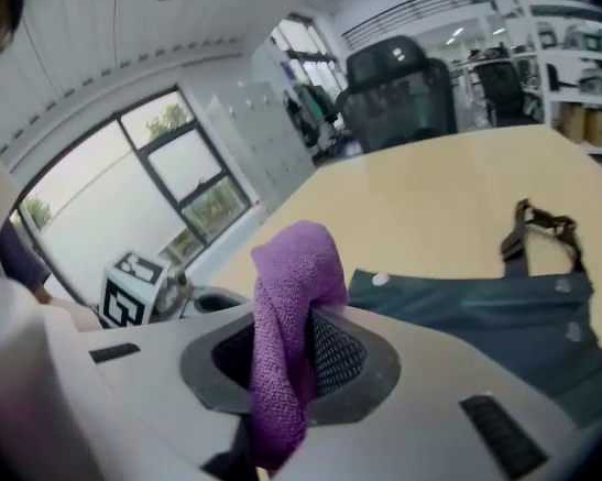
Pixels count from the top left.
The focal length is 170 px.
the purple cloth located at (291,274) z-depth: 9.5 centimetres
